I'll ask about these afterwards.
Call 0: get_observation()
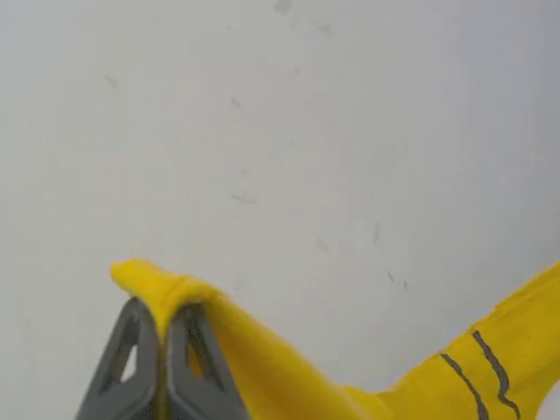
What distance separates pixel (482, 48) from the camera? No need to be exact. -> 608 millimeters
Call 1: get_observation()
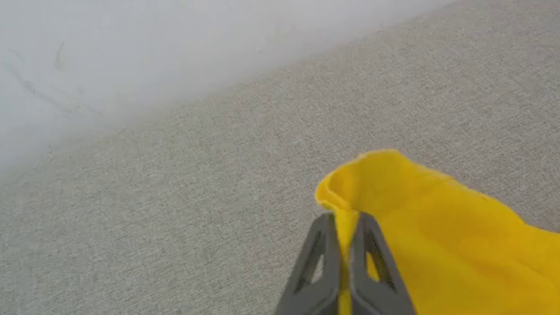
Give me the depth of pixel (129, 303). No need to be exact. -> 235 millimeters
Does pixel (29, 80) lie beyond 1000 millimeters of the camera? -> nope
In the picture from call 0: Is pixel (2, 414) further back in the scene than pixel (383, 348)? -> nope
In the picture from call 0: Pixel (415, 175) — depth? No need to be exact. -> 601 millimeters
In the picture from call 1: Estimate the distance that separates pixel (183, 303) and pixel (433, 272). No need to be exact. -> 128 millimeters
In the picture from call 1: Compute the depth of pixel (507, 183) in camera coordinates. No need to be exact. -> 222 millimeters
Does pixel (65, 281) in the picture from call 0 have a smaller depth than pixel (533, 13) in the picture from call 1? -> nope
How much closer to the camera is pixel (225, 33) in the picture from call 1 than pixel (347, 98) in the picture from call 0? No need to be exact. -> 116 millimeters
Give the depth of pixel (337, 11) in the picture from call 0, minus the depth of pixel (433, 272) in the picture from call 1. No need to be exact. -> 395 millimeters
